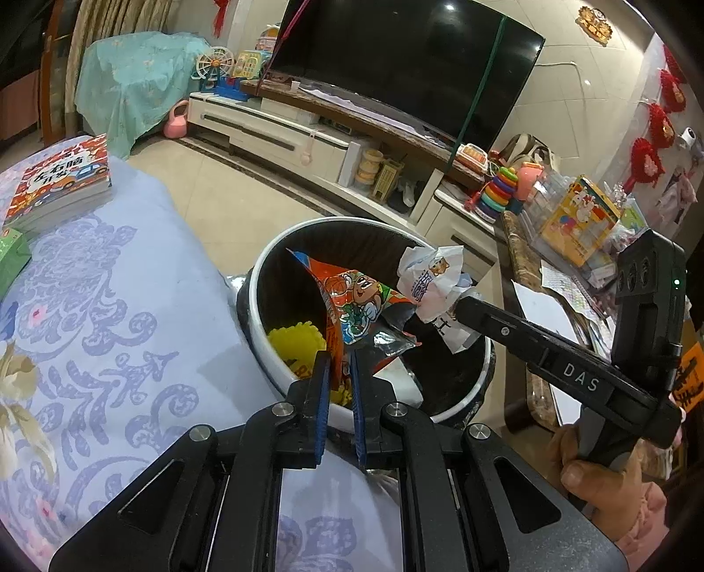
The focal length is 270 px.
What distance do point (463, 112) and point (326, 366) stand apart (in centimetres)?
116.0

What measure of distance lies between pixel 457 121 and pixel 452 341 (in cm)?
108.7

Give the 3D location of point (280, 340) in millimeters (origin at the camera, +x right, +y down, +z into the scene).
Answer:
(-47, 41, 216)

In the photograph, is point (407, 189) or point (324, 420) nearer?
point (324, 420)

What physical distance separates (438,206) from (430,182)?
118mm

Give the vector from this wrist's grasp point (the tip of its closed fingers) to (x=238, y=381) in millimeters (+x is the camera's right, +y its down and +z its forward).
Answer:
(-59, 19, 15)

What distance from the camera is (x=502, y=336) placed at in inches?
5.22

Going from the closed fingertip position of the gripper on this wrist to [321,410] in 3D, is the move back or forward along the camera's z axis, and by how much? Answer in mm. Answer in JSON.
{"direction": "back", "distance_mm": 50}

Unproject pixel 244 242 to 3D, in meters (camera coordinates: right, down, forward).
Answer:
(-0.343, -0.173, 0.942)

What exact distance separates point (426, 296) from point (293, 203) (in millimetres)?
1115

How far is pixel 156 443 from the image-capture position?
0.110 meters

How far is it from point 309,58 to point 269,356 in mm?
1428

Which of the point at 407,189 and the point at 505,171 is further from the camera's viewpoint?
the point at 407,189

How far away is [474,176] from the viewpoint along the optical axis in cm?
88.8

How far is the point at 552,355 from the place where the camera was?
0.092 metres

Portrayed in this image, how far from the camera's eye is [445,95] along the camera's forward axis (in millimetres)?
836

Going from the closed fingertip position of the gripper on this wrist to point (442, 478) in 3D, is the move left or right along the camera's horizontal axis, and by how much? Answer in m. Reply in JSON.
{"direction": "right", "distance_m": 0.024}

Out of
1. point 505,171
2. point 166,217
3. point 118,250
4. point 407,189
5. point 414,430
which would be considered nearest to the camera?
point 414,430

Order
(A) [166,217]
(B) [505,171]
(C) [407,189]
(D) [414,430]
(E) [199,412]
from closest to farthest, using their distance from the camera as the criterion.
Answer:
(D) [414,430]
(E) [199,412]
(A) [166,217]
(B) [505,171]
(C) [407,189]

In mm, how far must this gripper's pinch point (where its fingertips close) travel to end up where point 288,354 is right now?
98

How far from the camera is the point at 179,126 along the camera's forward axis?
4.154 feet

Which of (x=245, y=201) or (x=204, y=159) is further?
(x=204, y=159)

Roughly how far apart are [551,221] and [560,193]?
0.245 ft

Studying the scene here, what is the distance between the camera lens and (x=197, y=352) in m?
0.149

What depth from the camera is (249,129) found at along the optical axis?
1156mm

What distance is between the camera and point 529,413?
25.6 cm

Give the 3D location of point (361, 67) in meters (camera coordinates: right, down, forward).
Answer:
(0.104, -1.001, 0.922)
